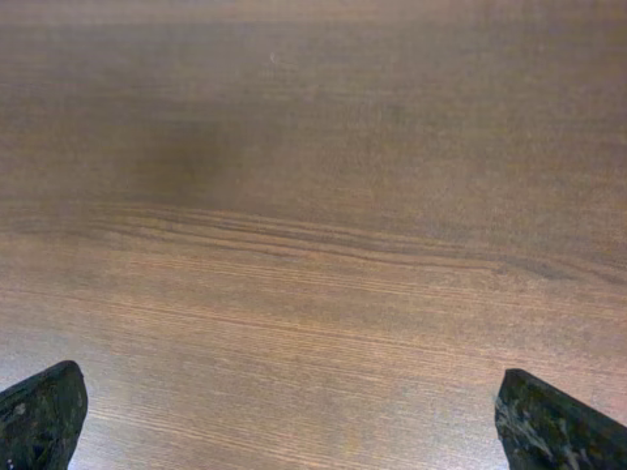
the spot at pixel [553, 438] depth (from camera) ... 0.078 metres
viewer distance to the spot at pixel [67, 45] ... 0.513 metres
depth reading for the spot at pixel [137, 367] ... 0.388 metres
direct distance the spot at pixel [410, 447]–the spot at pixel [150, 418] ... 0.227 metres
the spot at pixel [273, 325] z-depth ... 0.387 metres
lens-to-spot at pixel [72, 354] distance ... 0.397 metres
